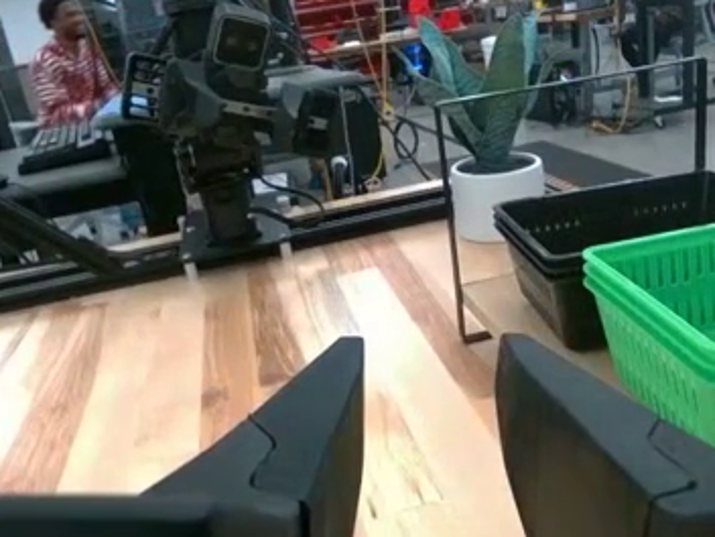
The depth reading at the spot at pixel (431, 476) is 362 millimeters.
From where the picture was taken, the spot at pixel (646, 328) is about 268 millimeters away.
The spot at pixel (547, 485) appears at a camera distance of 87 millimeters.
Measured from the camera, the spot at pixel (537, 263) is 375 millimeters away.
